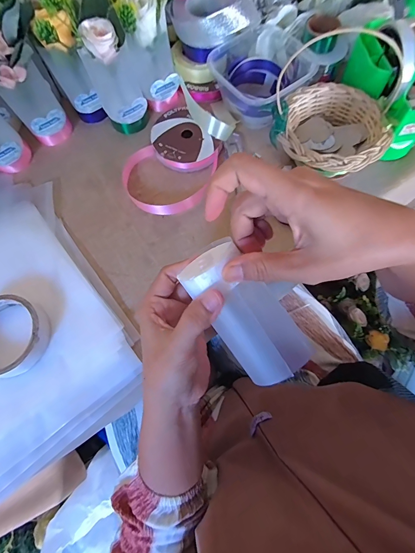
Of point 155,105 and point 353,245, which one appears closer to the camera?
point 353,245

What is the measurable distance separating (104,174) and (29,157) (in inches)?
4.82

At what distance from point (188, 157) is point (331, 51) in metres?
0.240

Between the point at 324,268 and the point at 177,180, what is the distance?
0.285 meters

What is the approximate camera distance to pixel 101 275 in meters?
0.380

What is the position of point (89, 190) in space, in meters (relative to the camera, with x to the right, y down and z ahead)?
(-0.158, -0.115, 0.425)

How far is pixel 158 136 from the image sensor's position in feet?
1.399

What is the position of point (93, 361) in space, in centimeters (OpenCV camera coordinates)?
(-12.3, 9.2, 34.0)

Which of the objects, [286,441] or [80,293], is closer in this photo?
[286,441]

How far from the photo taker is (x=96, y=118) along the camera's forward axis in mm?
473

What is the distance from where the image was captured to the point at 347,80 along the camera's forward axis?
43.5cm

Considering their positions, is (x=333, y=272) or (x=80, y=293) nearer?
(x=333, y=272)

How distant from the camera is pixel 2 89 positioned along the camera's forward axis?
37.3cm

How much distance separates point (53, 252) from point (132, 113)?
21.1 centimetres

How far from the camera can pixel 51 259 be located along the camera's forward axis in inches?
15.24

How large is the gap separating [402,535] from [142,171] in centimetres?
43.5

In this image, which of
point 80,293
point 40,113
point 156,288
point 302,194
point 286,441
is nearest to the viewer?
point 302,194

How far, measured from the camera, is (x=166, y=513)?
0.277 m

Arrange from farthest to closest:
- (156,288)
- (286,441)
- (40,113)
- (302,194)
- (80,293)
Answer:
1. (40,113)
2. (80,293)
3. (286,441)
4. (156,288)
5. (302,194)

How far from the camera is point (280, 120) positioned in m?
0.378

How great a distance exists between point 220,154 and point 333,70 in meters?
0.193

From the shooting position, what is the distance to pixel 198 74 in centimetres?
44.8

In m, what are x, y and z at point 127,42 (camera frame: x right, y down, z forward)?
(-0.094, -0.275, 0.372)
